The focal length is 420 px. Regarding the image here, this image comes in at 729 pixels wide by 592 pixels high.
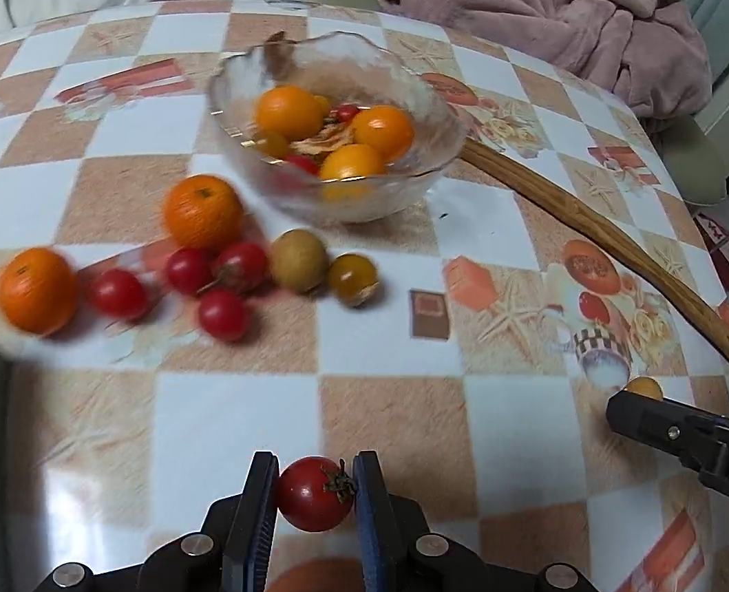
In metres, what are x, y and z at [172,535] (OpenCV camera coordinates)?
(-0.069, 0.085, 0.124)

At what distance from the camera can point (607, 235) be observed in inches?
10.24

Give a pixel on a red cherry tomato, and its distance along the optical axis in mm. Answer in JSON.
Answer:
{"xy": [314, 494], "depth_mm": 99}

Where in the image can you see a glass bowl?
[423, 188]

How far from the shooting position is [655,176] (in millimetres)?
357

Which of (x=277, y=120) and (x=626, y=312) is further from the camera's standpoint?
(x=626, y=312)

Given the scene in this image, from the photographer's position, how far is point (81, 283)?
0.535 ft

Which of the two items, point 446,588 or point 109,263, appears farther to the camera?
point 109,263

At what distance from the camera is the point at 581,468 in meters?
0.18

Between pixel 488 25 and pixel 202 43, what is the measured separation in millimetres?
412

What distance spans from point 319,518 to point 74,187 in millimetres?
208

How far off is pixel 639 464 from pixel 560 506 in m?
0.07

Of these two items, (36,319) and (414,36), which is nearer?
(36,319)

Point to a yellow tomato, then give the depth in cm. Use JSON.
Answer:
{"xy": [354, 279], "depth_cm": 17.6}

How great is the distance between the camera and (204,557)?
61mm

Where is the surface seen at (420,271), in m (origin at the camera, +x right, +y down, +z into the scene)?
(0.028, -0.012, 0.211)

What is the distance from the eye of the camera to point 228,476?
5.55 inches

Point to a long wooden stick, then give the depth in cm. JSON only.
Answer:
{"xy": [606, 232], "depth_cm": 26.1}

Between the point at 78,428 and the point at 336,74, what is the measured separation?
23.7 centimetres

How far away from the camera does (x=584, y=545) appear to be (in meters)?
0.16

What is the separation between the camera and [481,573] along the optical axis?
6.0cm

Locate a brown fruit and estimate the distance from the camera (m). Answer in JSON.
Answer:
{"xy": [299, 260], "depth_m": 0.171}
